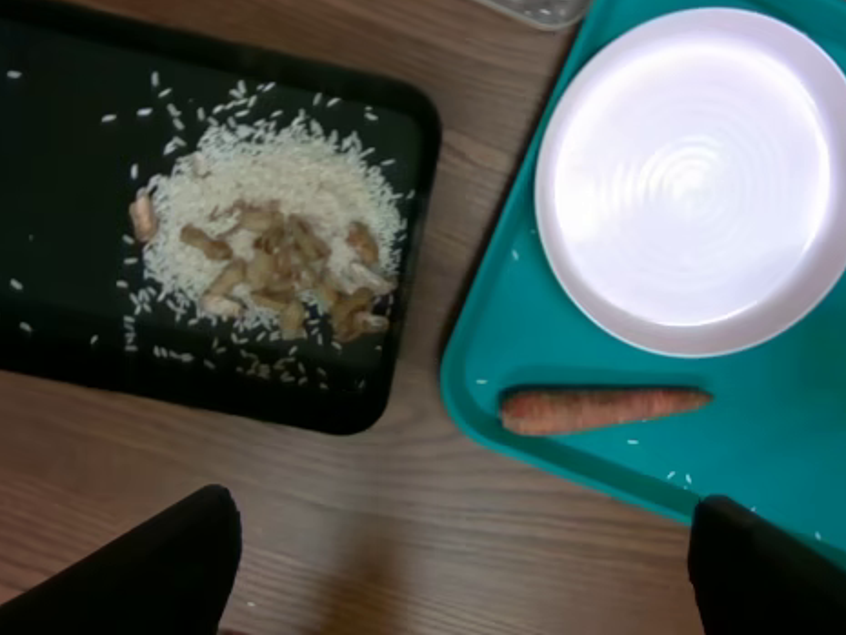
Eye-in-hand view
With 12 o'clock as straight ahead, which is closer to the direction of the black tray at (39,226) for a viewer in front of the camera looking back at it: 9 o'clock or 3 o'clock?

3 o'clock.

For 'the gripper does not have the carrot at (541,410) on its ___ side' to be accurate in the camera view, which word goes in the blank, left or right?

Left.

Sweeping your eyes across from the right edge, would the black tray at (39,226) be seen after or before the midpoint?

After.

